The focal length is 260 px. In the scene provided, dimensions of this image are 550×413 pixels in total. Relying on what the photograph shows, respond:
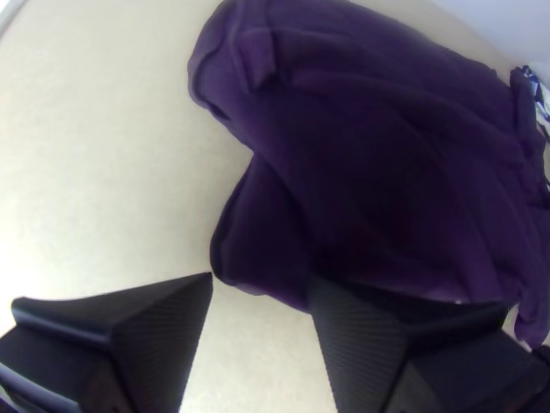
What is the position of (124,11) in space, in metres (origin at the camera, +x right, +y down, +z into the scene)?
(-0.123, -0.167, 0.149)

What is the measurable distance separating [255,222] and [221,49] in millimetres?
110

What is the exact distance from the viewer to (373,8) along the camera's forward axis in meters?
0.234

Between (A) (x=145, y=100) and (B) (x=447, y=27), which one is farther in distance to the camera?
(B) (x=447, y=27)

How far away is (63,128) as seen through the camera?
0.390 feet

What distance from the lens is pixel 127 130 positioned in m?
0.130

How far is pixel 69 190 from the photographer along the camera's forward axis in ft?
0.373

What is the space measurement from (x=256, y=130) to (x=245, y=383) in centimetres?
13.2

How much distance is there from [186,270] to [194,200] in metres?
0.036

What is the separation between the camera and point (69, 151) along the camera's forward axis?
0.386ft

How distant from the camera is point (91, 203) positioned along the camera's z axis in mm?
116

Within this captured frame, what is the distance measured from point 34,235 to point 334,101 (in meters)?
0.190

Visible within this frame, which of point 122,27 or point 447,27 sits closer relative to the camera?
point 122,27

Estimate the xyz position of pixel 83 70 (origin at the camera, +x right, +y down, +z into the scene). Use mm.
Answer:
(-132, -97, 130)

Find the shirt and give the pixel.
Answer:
[369,168]

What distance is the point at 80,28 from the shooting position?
136 mm

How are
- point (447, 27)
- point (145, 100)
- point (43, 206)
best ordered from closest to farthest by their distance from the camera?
point (43, 206)
point (145, 100)
point (447, 27)

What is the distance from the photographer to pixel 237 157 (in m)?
0.143
